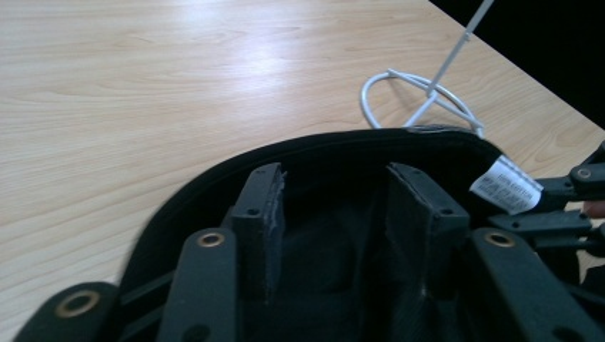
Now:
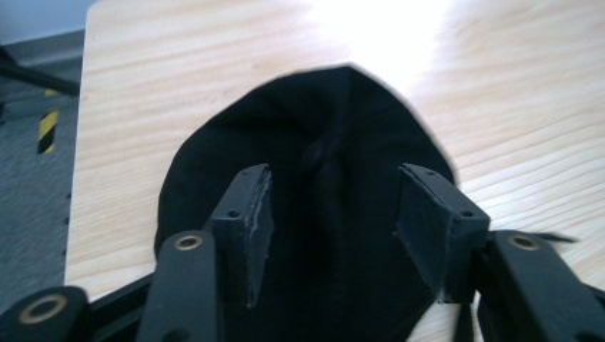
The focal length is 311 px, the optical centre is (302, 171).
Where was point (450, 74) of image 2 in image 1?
[197, 83]
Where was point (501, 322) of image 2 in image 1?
on the gripper
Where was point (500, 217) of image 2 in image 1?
hidden
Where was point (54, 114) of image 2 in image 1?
out of view
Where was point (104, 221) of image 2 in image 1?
out of view
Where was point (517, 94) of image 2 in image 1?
[263, 105]
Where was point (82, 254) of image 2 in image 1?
out of view
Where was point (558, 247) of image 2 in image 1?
hidden
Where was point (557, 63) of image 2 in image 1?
[308, 77]
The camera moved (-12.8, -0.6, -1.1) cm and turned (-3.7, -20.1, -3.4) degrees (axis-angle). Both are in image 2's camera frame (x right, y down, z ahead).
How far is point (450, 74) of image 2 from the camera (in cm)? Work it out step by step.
Match in image 1: (197, 83)
Lens distortion: small
Without the rotation = (197, 83) rotated by (3.7, 20.1, 3.4) degrees = (315, 63)
Parallax in x = 315 - 450 = -135 px
Pixels from centre = 315 - 302 = 13 px
Depth = (focal length * move right - pixels from centre * move ahead) / parallax = (311 * (-12.8) - 13 * (-1.1)) / (-135) = (-3980.8 - (-14.3)) / (-135) = -3966.5 / (-135) = 29.4 cm
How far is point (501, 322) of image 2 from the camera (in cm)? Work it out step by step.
Match in image 1: it moves with the camera, so can't triangulate
Estimated depth: about 5.9 cm
